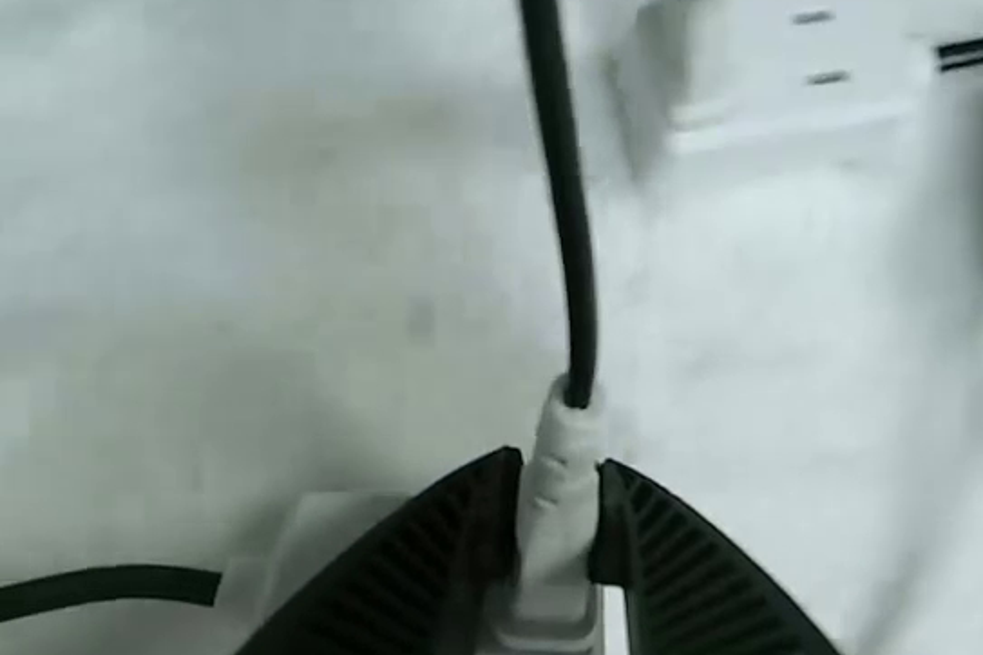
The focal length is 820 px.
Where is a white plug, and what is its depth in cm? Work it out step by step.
Location: (743, 78)
Edge pixels: (615, 78), (906, 32)
Apparent size = sqrt((906 - 615)^2 + (78 - 32)^2) = 295 px
Real size: about 5.9 cm
Depth = focal length * real size / apparent size = 820 * 5.9 / 295 = 16.4 cm
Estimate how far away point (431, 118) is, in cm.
15.9
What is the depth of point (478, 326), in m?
0.152
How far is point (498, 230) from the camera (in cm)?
15.7
